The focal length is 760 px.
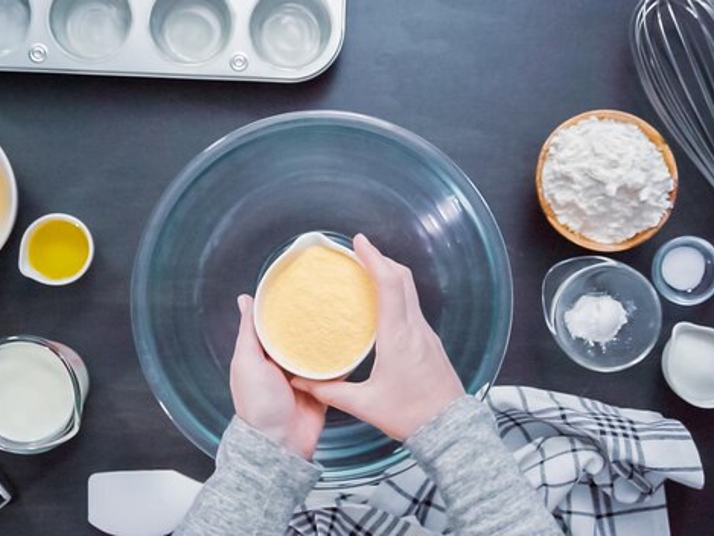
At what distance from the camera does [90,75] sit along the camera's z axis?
33.7 inches

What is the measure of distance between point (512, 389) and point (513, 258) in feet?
0.49

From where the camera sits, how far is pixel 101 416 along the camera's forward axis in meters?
0.86

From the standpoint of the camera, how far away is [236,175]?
0.82 meters

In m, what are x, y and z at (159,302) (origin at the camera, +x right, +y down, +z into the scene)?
(-0.21, 0.04, 0.80)

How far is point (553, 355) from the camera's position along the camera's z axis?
2.86 ft

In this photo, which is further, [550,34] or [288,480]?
[550,34]

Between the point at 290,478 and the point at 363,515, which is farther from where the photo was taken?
the point at 363,515

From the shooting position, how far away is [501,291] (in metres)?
0.80

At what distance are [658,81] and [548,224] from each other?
0.21 meters

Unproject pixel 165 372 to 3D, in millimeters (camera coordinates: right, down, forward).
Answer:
(-204, 111, 798)

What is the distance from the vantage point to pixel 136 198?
862 mm

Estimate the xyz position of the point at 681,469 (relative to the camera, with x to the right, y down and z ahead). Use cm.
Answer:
(35, 22, 84)

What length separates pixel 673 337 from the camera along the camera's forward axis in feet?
2.86

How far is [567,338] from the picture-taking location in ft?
2.83

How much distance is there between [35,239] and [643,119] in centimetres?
71

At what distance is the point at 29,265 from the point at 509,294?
521 mm

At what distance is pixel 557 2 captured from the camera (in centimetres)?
89

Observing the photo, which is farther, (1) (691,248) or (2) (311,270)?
(1) (691,248)

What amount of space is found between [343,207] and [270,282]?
14 cm

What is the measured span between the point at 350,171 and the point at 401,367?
0.78ft
